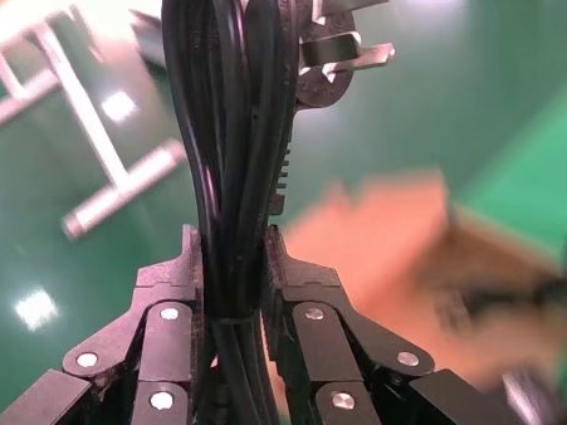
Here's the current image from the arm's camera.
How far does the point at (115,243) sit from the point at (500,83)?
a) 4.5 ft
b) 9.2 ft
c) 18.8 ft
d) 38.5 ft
a) 4.5 ft
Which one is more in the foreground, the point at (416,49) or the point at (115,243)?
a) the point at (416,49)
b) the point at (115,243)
b) the point at (115,243)
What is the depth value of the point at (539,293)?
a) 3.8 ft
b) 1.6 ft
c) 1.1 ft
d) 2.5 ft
b) 1.6 ft
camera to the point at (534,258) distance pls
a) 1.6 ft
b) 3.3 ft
a) 1.6 ft
